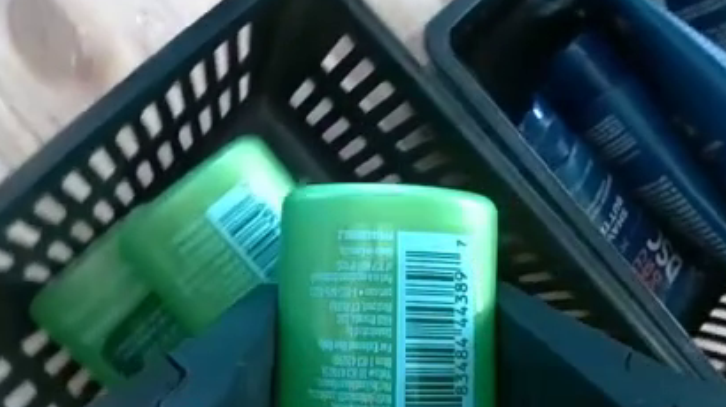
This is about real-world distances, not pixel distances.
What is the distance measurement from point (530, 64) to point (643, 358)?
0.432ft

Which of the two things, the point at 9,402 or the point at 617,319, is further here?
the point at 617,319

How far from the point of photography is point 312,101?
15.6 cm

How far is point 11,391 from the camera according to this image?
0.108 m

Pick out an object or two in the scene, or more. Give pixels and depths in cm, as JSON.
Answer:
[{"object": "bright green bottle", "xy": [386, 326], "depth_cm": 8.2}]

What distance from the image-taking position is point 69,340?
123 millimetres

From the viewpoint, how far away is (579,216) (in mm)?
137

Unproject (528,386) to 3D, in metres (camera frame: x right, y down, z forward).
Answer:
(0.024, 0.026, 0.083)

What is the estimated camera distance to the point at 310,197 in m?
0.089

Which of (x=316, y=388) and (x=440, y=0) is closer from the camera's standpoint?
(x=316, y=388)

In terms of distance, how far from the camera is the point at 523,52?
0.189 m

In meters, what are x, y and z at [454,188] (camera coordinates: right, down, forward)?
(0.023, -0.004, 0.146)

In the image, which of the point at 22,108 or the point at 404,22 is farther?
the point at 404,22

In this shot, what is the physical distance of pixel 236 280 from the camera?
12.2 cm

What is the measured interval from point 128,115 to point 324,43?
49 millimetres

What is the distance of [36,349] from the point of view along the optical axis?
0.122m

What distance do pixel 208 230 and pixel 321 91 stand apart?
0.166 ft

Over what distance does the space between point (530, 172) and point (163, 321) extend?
90mm
